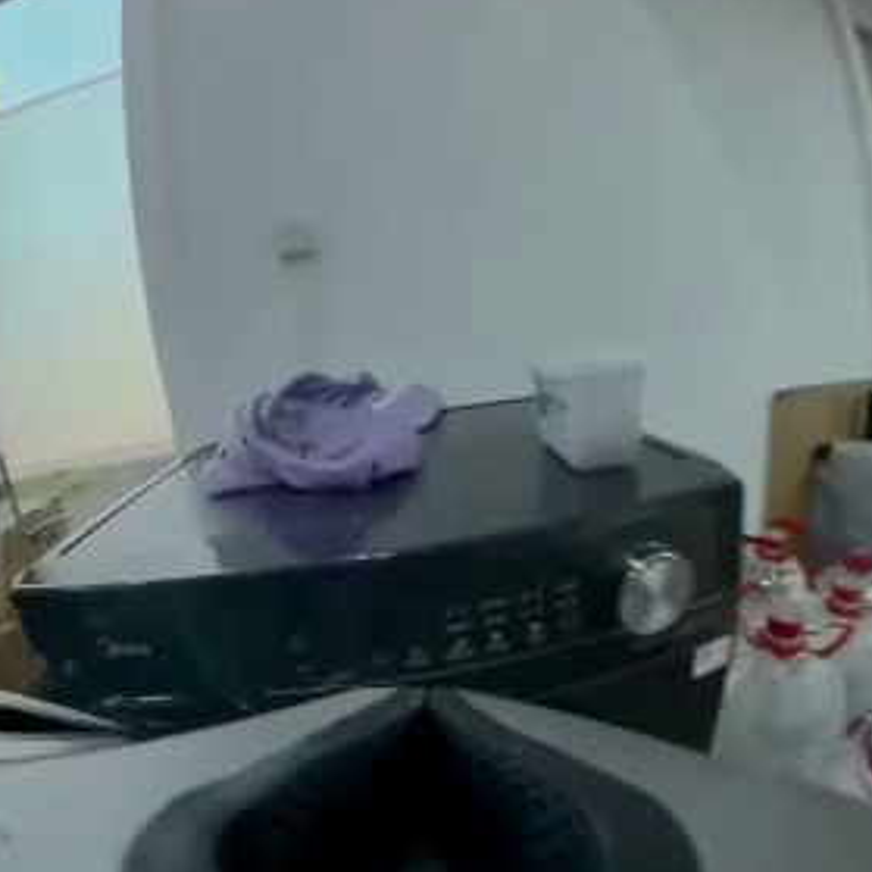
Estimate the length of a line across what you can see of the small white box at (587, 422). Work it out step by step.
Actual size ≈ 8.8 cm
Endpoints: (587, 357), (587, 467)
Size in pixels = 467 - 357 = 110 px
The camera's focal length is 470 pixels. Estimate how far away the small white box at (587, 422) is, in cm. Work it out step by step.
Depth = focal length * actual size / size in pixels = 470 * 8.8 / 110 = 37.6 cm
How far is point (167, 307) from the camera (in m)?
0.98
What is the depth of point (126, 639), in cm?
30.4
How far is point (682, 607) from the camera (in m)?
0.31
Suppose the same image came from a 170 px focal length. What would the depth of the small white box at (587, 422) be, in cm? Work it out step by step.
Depth = focal length * actual size / size in pixels = 170 * 8.8 / 110 = 13.6 cm
